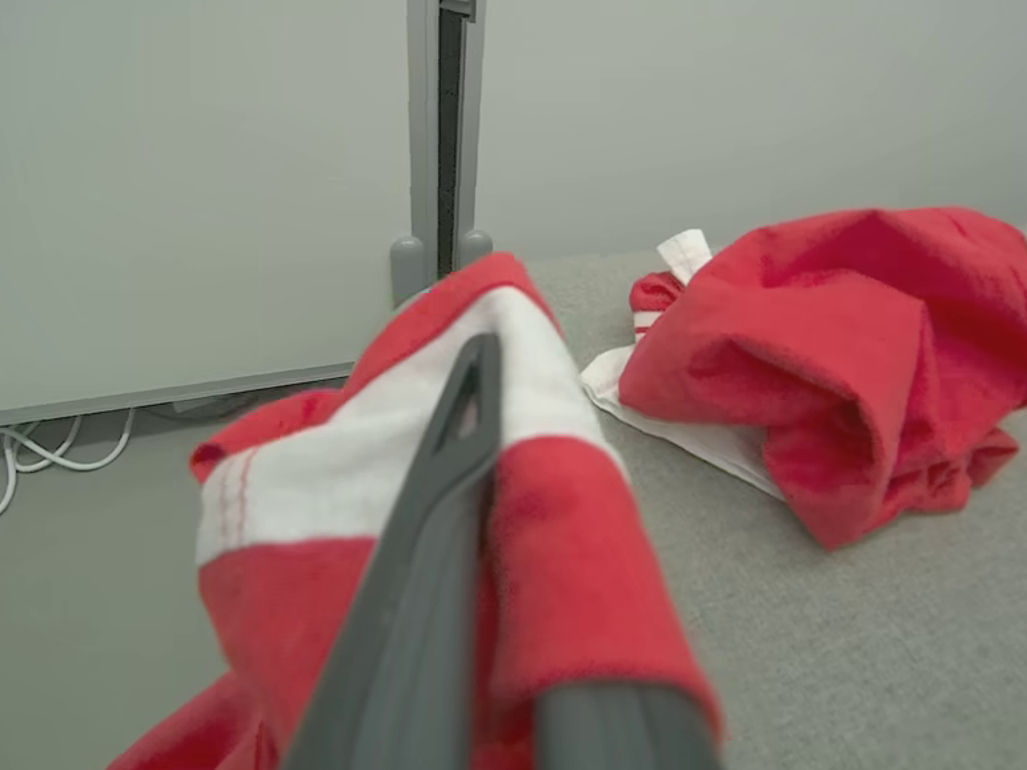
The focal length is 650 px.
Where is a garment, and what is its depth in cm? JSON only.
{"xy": [837, 360], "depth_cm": 21.6}
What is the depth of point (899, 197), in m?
0.939
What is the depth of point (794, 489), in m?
0.238
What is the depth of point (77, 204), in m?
0.610
